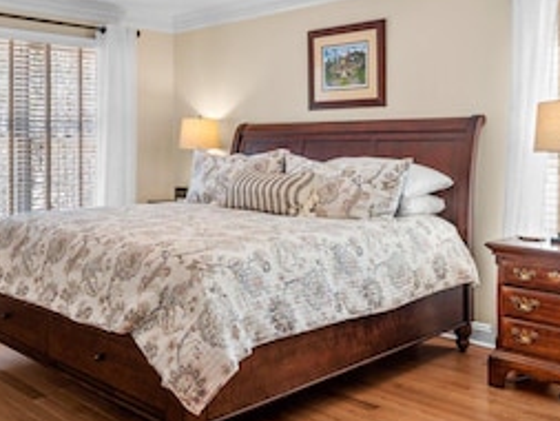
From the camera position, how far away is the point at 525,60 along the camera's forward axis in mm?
4014

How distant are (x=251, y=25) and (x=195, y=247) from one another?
3186 millimetres

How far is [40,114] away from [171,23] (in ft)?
5.24

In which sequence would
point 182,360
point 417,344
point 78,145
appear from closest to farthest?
point 182,360
point 417,344
point 78,145

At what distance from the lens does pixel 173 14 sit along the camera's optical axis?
610cm

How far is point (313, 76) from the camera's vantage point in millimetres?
5179

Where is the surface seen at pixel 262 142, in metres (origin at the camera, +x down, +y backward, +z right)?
(-0.54, -5.39, -0.15)

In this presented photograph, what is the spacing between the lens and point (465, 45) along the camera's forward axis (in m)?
4.40

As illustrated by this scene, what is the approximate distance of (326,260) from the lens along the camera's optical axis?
129 inches

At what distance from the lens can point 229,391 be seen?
2.84 metres

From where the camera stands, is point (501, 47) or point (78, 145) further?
point (78, 145)

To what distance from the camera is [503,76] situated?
14.0 feet

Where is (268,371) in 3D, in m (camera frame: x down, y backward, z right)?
(0.68, -3.03, -0.06)

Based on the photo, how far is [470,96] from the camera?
4414 mm

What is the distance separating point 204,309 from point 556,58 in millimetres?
2619

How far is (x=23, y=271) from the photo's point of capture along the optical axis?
3447 mm

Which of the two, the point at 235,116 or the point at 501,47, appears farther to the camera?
the point at 235,116

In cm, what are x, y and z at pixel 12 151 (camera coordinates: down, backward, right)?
(-47, -523, -214)

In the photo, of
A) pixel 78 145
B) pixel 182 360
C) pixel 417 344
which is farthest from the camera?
pixel 78 145

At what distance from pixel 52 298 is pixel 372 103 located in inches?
105

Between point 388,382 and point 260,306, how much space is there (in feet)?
4.08

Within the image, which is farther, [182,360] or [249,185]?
[249,185]

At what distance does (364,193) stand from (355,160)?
0.44m
